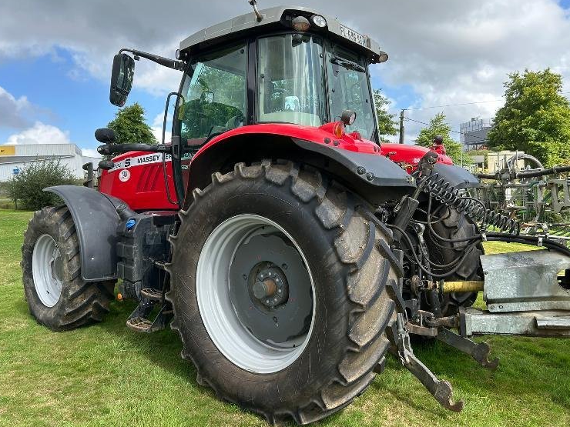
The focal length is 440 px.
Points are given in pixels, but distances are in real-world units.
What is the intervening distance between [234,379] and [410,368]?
3.63 feet

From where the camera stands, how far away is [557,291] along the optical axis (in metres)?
2.67

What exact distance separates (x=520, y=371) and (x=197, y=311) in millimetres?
2539

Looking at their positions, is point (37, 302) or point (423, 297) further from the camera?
point (37, 302)

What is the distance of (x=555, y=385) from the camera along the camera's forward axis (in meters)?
3.21

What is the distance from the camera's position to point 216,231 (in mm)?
2999

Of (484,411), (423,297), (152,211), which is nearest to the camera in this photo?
(484,411)

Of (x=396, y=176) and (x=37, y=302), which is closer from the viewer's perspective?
(x=396, y=176)

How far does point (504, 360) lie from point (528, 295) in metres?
1.23

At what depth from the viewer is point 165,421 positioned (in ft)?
8.84

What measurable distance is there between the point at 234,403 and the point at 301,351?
0.61m

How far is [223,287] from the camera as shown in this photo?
3.20 m

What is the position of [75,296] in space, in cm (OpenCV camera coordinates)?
(-200, 79, 422)

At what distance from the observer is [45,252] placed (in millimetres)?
4834

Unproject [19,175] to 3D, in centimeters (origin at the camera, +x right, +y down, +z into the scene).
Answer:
(-1628, -232, 2704)

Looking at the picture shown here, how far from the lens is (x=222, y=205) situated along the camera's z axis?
114 inches

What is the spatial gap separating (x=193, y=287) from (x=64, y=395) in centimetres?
117

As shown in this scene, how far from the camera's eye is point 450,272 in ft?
10.3

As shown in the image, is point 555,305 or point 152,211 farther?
point 152,211

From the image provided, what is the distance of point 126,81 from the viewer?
3.76 m

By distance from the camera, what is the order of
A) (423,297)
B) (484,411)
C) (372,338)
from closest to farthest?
1. (372,338)
2. (484,411)
3. (423,297)

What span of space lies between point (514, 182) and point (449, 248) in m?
4.26

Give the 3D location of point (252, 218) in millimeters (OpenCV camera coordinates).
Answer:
(-211, 34, 2847)
